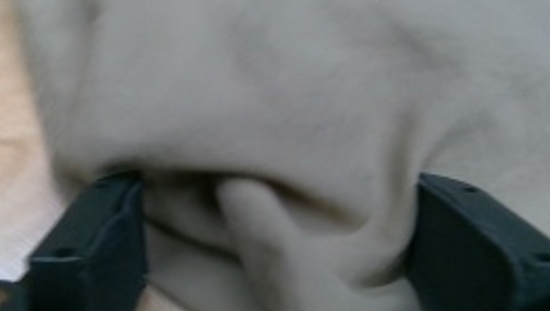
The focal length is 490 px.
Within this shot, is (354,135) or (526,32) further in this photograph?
(526,32)

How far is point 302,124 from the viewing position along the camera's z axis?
0.339ft

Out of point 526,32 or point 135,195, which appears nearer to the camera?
point 135,195

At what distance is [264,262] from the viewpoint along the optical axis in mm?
87

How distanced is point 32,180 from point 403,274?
0.085 m

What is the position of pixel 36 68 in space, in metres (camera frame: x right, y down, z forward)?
(-0.058, -0.021, 0.115)

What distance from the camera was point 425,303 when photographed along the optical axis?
90 mm

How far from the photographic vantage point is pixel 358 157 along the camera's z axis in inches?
4.00

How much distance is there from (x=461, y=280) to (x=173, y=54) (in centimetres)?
7.4

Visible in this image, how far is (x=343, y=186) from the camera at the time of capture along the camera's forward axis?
97 millimetres

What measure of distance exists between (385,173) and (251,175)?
2.8 centimetres

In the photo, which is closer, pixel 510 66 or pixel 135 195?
pixel 135 195

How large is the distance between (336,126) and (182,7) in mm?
50

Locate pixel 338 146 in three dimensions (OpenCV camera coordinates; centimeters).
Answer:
(1.3, -0.2, 10.2)

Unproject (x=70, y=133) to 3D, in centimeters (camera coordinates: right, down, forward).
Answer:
(-4.1, -0.5, 9.5)

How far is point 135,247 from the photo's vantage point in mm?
82

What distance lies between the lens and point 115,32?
111 millimetres

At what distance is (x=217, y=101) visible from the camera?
0.101 m

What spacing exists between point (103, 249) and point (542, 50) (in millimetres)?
117

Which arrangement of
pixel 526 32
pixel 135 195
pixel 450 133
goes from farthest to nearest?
pixel 526 32 → pixel 450 133 → pixel 135 195

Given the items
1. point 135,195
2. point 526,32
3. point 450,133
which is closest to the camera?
point 135,195

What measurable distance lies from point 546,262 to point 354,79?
2.30 inches

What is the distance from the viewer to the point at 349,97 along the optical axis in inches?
4.40
